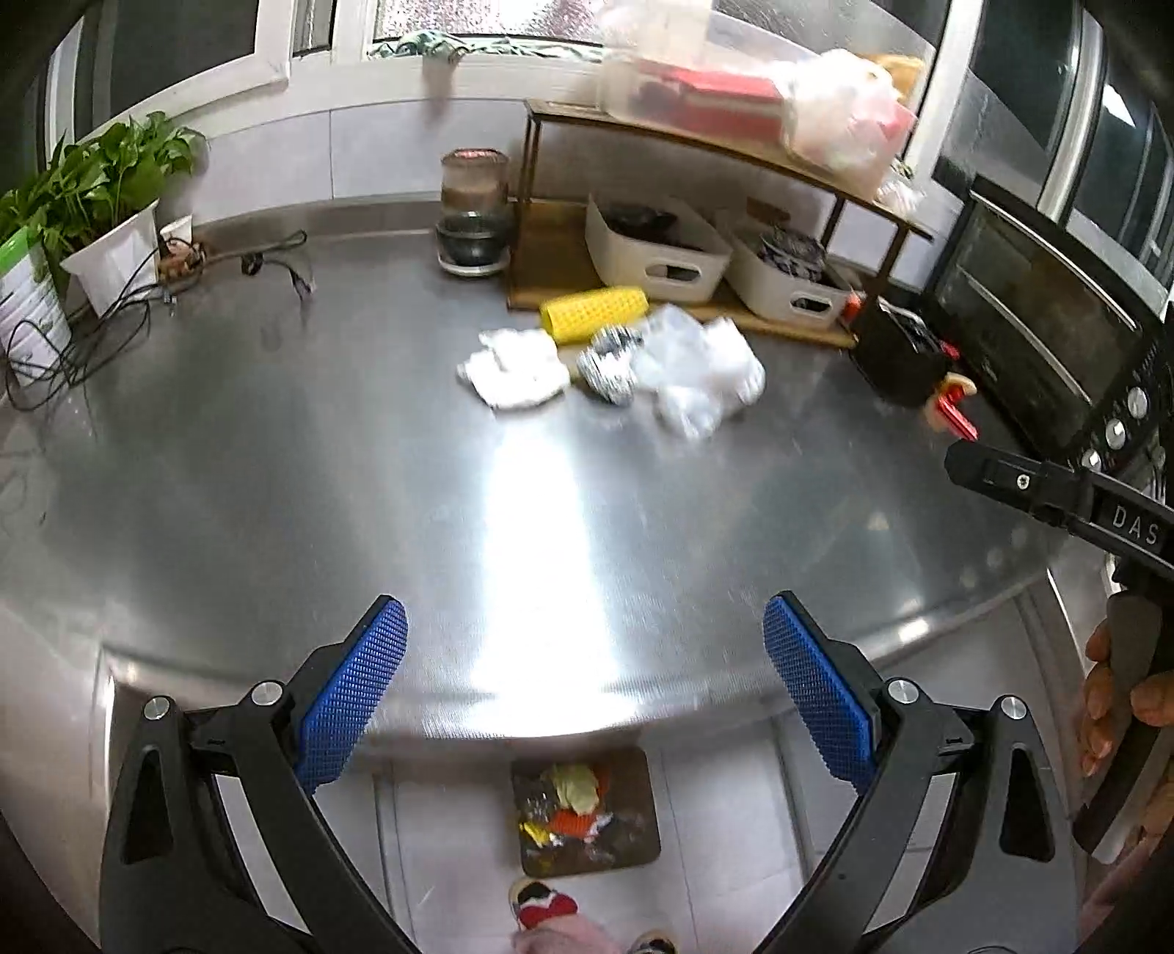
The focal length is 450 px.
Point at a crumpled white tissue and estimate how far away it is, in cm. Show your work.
Pixel: (513, 370)
Endpoints: (461, 379), (560, 360)
Size in pixels = sqrt((560 - 461)**2 + (379 - 360)**2) = 101 px
Real size ~ 7.6 cm
Depth = focal length * real size / size in pixels = 450 * 7.6 / 101 = 33.9 cm
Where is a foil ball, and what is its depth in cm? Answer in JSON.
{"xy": [608, 362], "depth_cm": 32.8}
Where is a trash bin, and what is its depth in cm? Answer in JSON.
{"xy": [638, 843], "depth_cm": 48.4}
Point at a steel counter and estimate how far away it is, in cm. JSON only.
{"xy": [366, 478], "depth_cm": 26.1}
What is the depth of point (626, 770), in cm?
56.2
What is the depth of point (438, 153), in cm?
45.6
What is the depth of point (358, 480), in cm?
25.9
